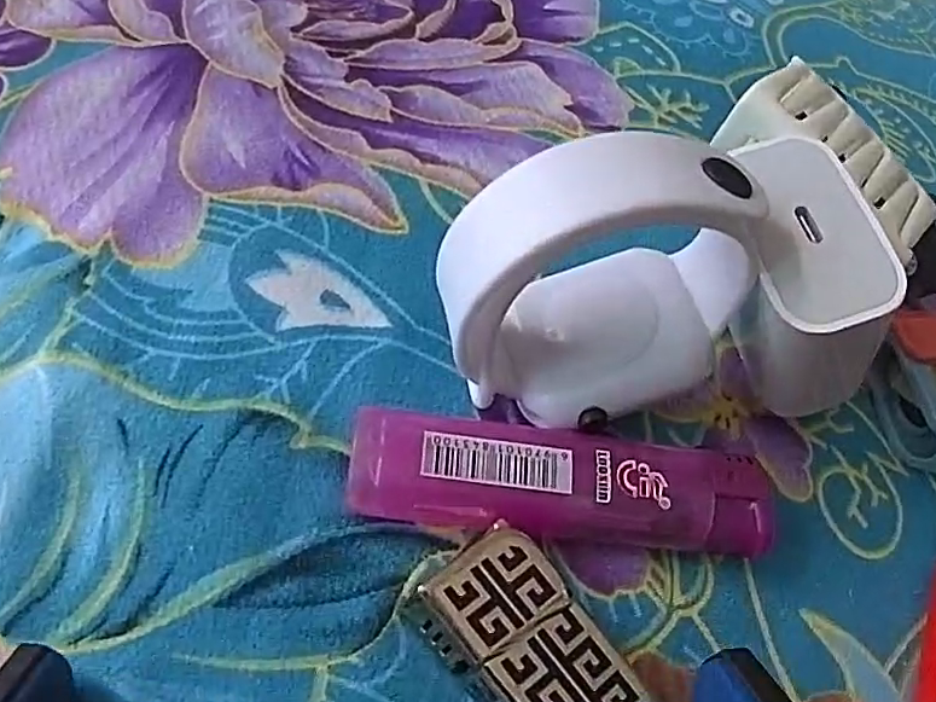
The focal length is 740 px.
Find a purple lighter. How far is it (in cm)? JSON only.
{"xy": [454, 474], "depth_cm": 12.3}
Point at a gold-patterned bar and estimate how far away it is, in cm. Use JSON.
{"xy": [560, 691], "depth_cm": 10.5}
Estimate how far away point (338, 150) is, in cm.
16.9
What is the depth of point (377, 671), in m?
0.12
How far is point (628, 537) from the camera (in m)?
0.12
